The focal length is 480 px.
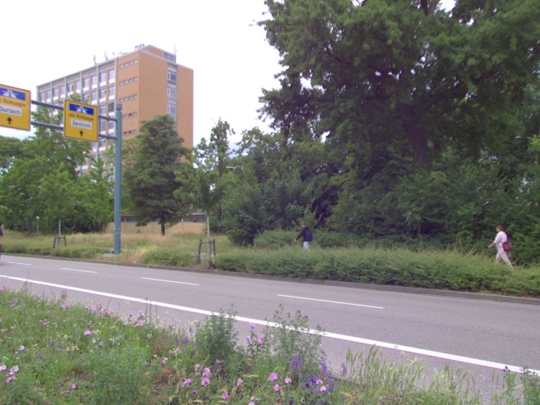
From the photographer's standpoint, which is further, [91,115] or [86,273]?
[91,115]

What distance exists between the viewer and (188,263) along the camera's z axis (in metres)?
19.5

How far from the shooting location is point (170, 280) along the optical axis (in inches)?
604

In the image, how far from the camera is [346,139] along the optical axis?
2174 cm

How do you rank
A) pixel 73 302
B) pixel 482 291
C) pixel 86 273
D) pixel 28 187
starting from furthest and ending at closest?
1. pixel 28 187
2. pixel 86 273
3. pixel 482 291
4. pixel 73 302

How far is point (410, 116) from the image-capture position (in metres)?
23.0

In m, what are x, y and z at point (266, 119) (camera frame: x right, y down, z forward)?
(-0.18, -4.32, 25.79)

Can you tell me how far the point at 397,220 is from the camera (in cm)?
2071

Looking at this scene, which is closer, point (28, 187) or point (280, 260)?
point (280, 260)

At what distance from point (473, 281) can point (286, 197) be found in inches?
819

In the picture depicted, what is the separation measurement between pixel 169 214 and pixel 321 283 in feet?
94.8

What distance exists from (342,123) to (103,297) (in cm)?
1351

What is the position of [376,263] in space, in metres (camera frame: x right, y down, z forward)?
(3.03, 1.68, 13.50)

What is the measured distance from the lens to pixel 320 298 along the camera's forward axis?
36.2 ft

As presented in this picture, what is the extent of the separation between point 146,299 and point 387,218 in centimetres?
1244

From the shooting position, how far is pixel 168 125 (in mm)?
43192

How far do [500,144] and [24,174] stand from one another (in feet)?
148

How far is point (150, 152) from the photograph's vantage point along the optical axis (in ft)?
143

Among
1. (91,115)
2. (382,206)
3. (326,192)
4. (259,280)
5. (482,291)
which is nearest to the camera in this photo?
(482,291)

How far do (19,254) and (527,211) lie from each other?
97.2 feet

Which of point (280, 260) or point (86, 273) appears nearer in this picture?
point (280, 260)

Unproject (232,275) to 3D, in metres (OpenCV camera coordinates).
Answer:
(-1.34, 2.56, 17.00)

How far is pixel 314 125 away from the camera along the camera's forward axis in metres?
22.8
